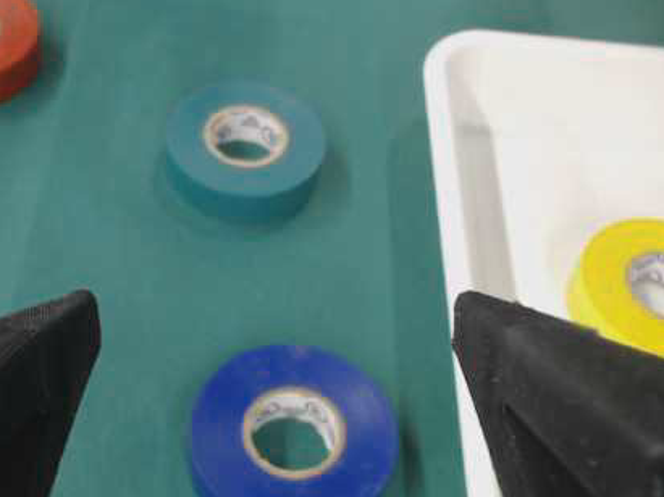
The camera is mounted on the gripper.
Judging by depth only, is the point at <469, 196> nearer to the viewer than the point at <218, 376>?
No
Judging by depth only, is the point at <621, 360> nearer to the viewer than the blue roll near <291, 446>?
Yes
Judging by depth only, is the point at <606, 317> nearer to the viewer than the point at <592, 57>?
Yes
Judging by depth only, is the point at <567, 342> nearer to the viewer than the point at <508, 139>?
Yes
